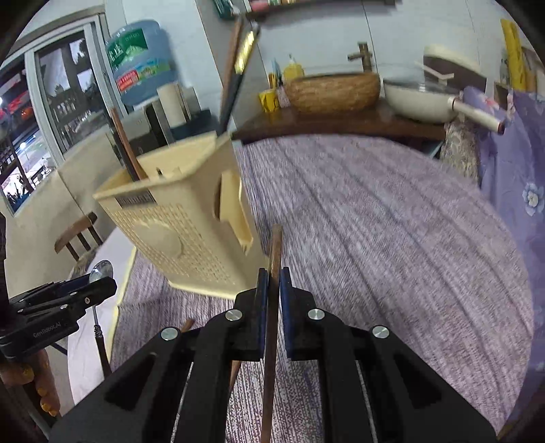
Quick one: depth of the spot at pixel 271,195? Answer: 34.8 cm, roughly.
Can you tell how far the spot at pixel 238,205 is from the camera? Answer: Approximately 17.3 cm.
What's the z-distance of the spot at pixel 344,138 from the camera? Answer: The camera is 46.9 cm from the spot at pixel 344,138.
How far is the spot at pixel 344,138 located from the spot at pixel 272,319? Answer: roughly 47.4 cm
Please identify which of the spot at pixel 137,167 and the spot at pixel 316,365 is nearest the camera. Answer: Closer: the spot at pixel 316,365
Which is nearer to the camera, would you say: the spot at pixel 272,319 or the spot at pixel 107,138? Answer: The spot at pixel 272,319 is the nearer one.
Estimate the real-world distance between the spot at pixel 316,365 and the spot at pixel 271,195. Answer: Looks like 26.5 cm.
